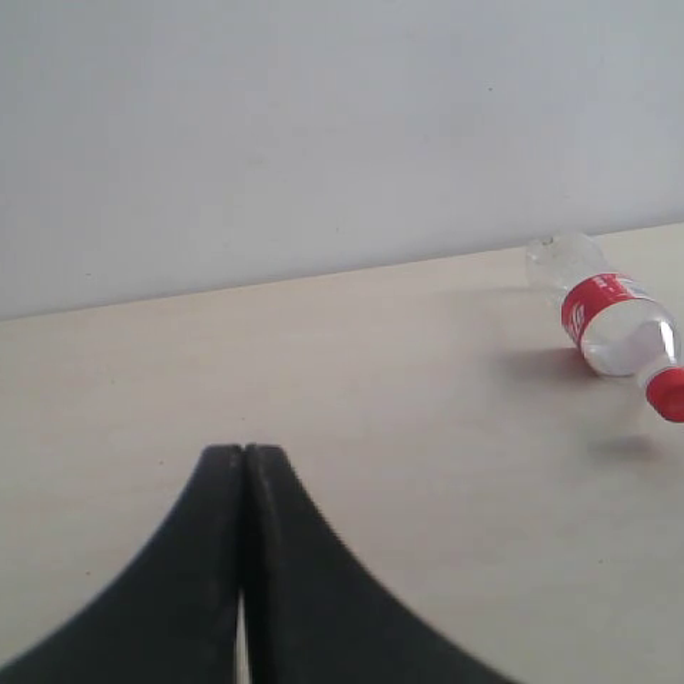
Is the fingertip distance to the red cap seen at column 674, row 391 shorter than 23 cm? No.
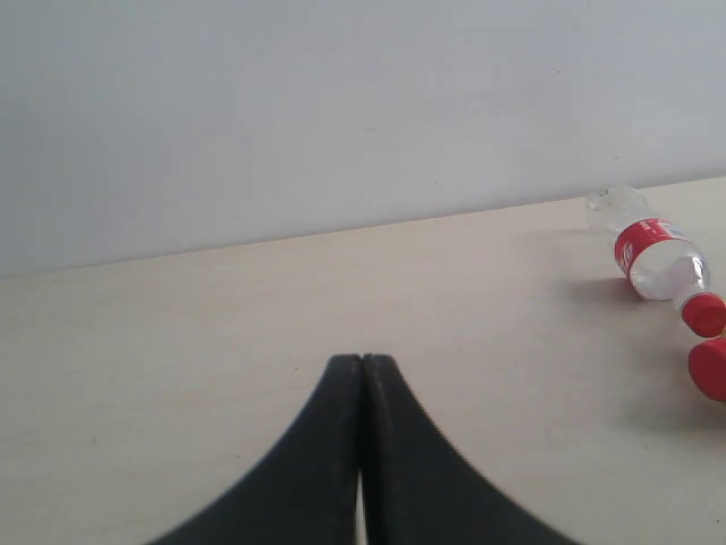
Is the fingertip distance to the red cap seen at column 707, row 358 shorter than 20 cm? No.
